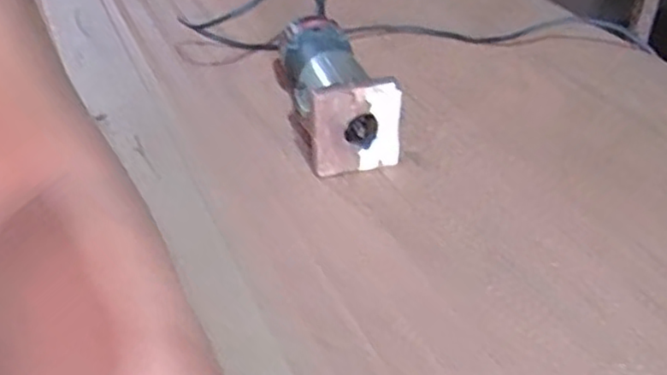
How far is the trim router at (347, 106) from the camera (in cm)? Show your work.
Endpoints: (320, 17), (362, 171)
True size ≈ 16.2 cm
Apparent size = √((362 - 320)² + (171 - 17)²) = 160 px
Focal length ≈ 670 px
Distance from the camera = focal length × true size / apparent size = 670 × 16.2 / 160 = 67.8 cm
